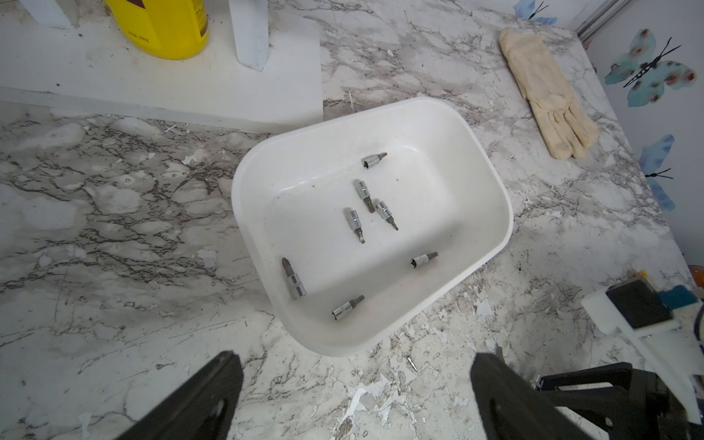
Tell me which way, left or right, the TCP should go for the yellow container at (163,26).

left

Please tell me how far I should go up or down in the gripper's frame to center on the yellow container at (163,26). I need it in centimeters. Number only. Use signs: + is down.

-13.2

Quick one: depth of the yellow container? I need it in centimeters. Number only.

20.3

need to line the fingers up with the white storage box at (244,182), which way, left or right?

left

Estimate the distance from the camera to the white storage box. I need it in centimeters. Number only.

18.0

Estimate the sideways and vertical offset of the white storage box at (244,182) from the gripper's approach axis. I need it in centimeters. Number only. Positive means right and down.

[-8.1, -3.2]

